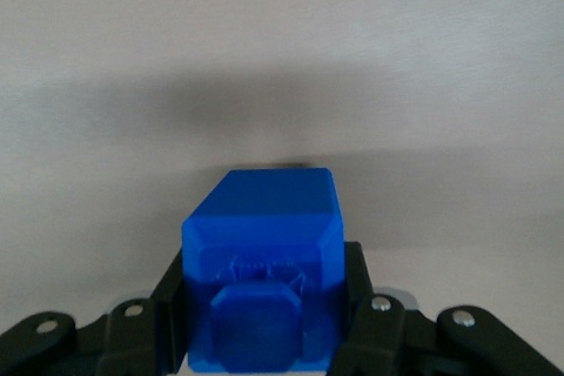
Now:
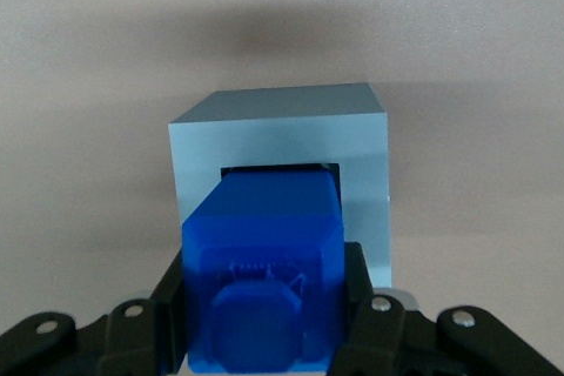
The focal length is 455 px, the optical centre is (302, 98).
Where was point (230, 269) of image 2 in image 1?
moved
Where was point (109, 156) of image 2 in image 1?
out of view
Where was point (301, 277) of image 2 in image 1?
moved
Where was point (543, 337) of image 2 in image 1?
out of view
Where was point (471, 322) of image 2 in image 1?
on the gripper
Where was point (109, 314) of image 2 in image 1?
on the gripper
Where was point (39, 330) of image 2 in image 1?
on the gripper
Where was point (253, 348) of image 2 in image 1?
moved
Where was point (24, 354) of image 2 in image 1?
on the gripper
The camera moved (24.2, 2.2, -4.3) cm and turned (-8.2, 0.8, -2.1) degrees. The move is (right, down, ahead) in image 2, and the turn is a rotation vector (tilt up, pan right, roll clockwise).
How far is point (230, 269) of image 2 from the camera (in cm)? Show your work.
In image 1: it moved, so can't triangulate
Depth by eye ~ 12.1 cm
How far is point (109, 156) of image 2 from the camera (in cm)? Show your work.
In image 1: out of view, so can't triangulate
Depth by eye ~ 27.3 cm
